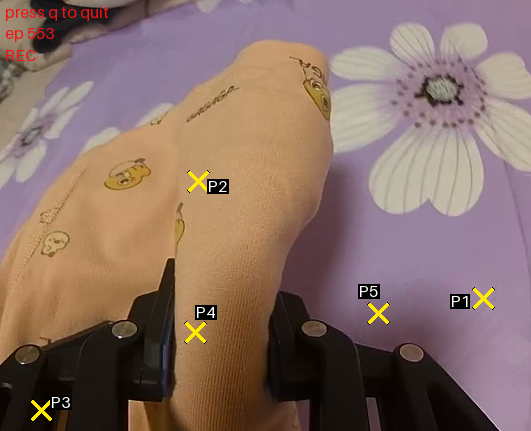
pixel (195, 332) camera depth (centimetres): 8.0
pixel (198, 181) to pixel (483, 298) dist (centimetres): 17.7
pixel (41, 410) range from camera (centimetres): 5.1
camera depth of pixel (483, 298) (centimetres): 16.2
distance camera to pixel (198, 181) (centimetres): 11.2
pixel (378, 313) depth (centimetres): 17.9
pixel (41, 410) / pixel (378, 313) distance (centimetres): 17.2
